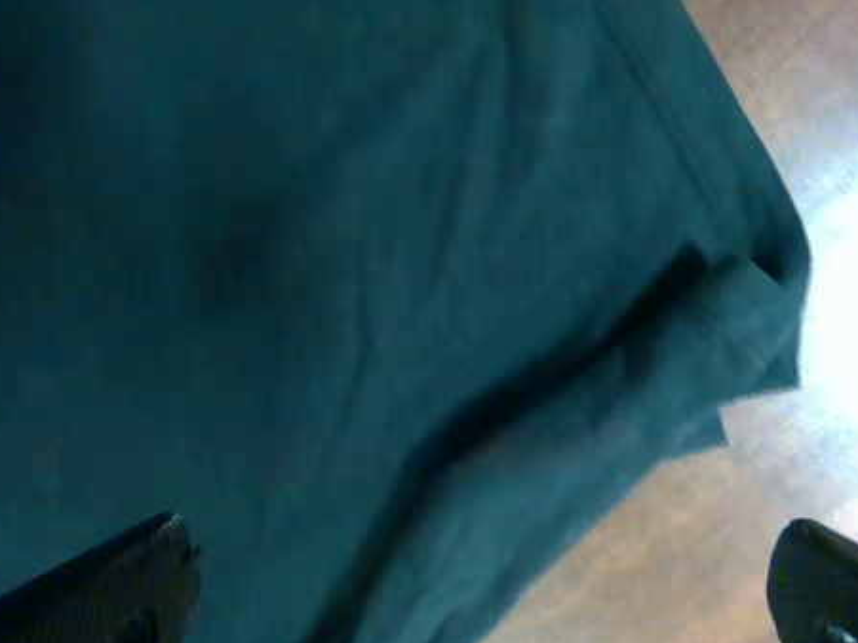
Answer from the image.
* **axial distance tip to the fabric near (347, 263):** 15.0 cm
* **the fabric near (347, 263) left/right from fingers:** 5.3 cm to the left
